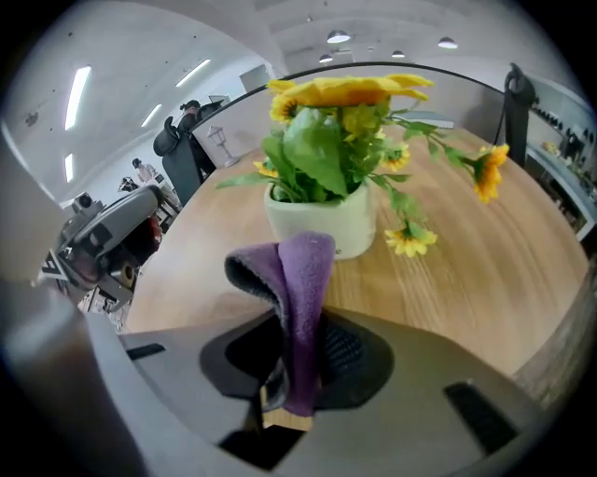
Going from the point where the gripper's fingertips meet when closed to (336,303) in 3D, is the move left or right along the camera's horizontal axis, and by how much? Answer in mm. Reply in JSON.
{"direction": "right", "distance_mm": 45}

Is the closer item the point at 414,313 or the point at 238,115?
the point at 414,313

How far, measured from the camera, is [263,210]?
0.850 feet

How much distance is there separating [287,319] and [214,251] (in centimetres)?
21.5

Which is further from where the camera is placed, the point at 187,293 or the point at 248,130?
the point at 248,130

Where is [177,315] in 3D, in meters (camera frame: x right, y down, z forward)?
(-0.198, 0.132, 0.170)

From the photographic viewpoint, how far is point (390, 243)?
14.9 cm

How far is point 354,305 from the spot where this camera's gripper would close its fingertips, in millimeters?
67

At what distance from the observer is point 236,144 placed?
585 mm

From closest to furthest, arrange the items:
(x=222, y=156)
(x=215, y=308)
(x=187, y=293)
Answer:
1. (x=215, y=308)
2. (x=187, y=293)
3. (x=222, y=156)

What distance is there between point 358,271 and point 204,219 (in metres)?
0.365

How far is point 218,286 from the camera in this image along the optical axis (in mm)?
185

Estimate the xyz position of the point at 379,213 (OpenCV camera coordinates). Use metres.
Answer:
(0.112, -0.030, 0.178)

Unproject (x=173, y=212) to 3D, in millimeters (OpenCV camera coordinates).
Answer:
(-2999, -547, 2718)

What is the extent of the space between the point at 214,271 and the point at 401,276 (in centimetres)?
25.7

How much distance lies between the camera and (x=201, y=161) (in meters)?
0.620

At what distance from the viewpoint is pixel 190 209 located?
417 mm

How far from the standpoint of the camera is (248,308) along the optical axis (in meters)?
0.153

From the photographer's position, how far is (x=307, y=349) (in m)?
0.078

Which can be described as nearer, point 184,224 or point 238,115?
point 184,224

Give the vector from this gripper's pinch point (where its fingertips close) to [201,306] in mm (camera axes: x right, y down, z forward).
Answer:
(-135, 53, 64)

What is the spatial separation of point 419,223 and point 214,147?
85.6 centimetres

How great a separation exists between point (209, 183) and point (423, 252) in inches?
27.17

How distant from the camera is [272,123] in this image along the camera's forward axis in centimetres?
51.4

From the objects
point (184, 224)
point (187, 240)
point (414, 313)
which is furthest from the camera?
point (184, 224)

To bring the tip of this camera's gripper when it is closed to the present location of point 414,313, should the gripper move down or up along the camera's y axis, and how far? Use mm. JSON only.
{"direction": "down", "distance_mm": 20}

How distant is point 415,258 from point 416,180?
15.9 cm
